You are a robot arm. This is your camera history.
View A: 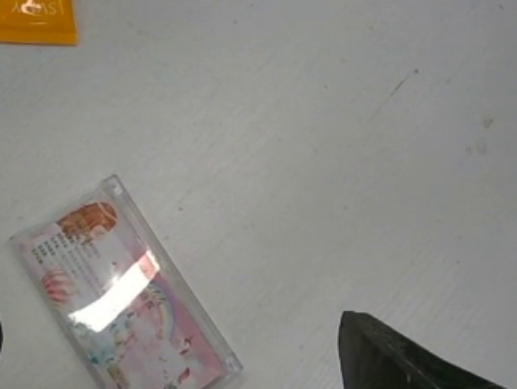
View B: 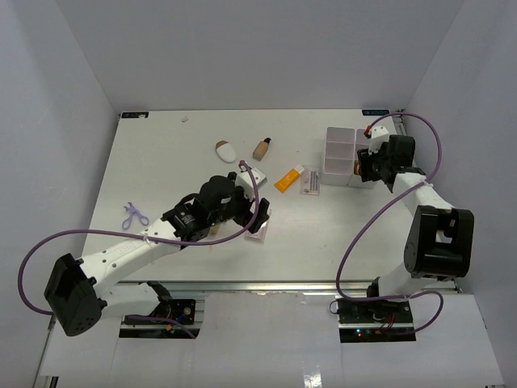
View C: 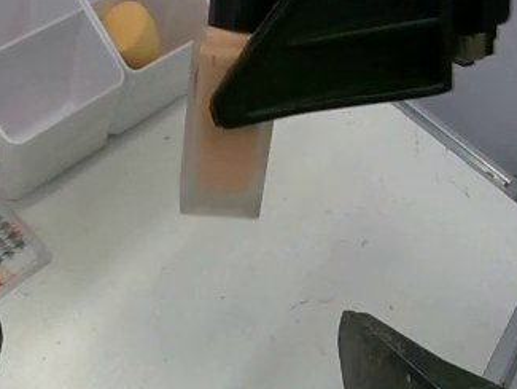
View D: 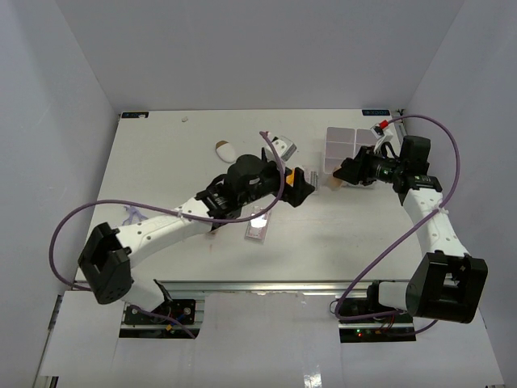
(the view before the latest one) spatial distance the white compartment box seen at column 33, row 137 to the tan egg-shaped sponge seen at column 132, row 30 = 10.1 cm
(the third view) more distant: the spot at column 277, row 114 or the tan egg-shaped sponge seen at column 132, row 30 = the tan egg-shaped sponge seen at column 132, row 30
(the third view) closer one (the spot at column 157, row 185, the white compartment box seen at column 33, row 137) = the white compartment box seen at column 33, row 137
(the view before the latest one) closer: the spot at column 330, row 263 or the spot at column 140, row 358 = the spot at column 140, row 358
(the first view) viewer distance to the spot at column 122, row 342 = 28.8 cm
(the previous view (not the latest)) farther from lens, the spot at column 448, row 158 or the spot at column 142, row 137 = the spot at column 448, row 158
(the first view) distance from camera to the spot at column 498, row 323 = 33.6 cm
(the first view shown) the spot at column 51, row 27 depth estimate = 33.1 cm
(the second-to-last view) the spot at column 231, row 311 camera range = 42.9 cm
